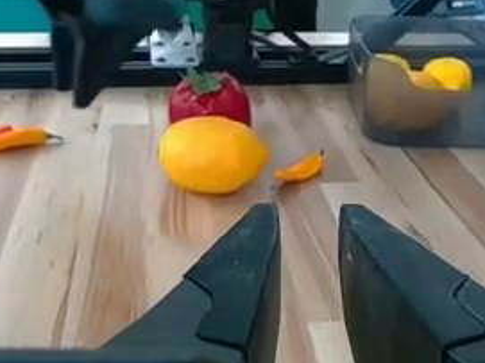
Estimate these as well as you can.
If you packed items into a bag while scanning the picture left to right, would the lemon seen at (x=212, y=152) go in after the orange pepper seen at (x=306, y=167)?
no
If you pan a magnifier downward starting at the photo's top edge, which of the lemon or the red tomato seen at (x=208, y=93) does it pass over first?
the red tomato
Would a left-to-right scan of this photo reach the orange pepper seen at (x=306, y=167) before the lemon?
no
